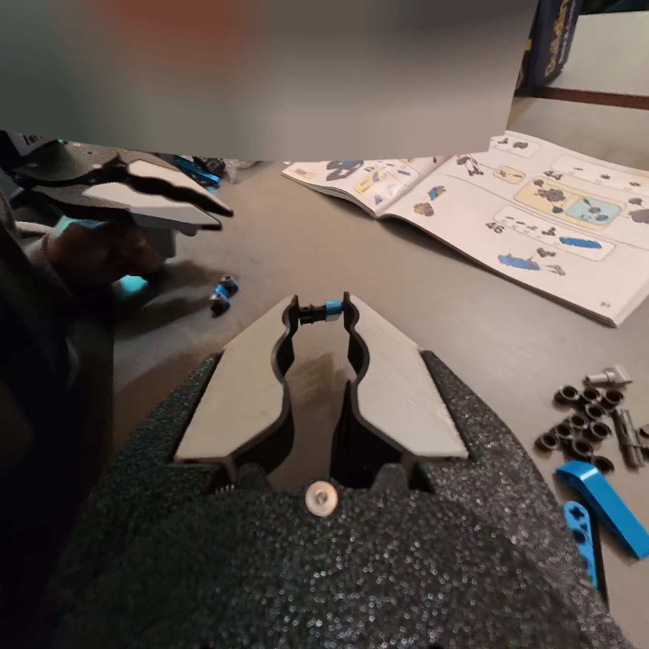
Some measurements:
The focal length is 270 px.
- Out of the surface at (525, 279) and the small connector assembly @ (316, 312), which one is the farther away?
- The surface at (525, 279).
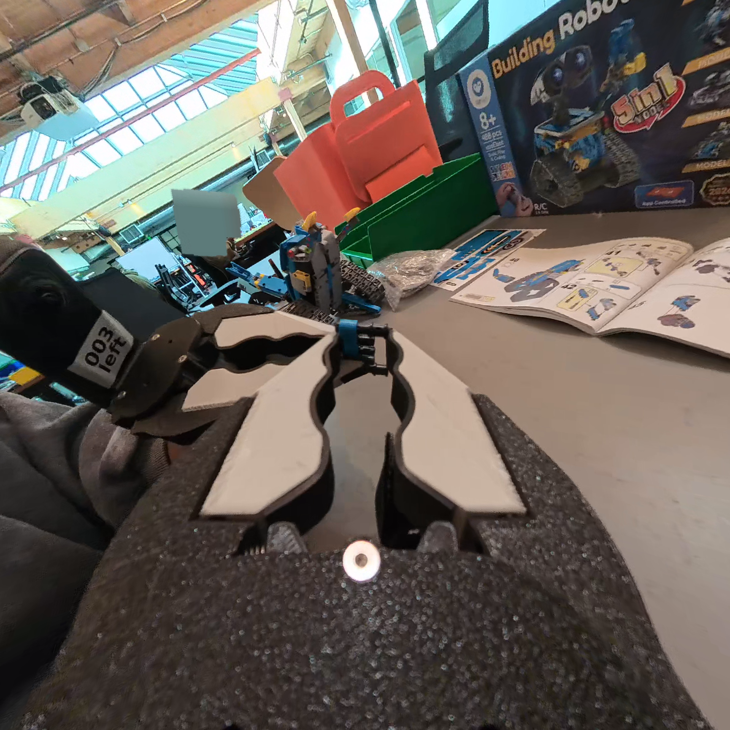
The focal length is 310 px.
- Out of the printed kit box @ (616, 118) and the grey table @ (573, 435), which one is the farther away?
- The printed kit box.
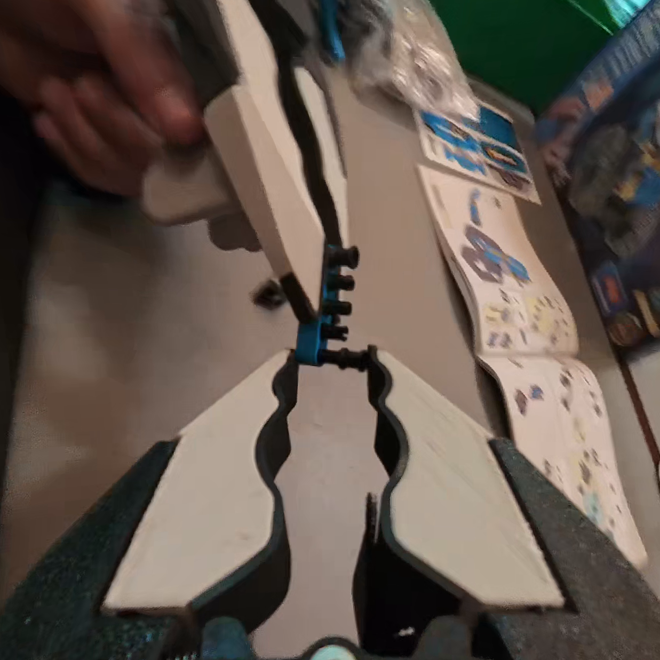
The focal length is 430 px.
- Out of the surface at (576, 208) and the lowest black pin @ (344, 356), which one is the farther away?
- The surface at (576, 208).
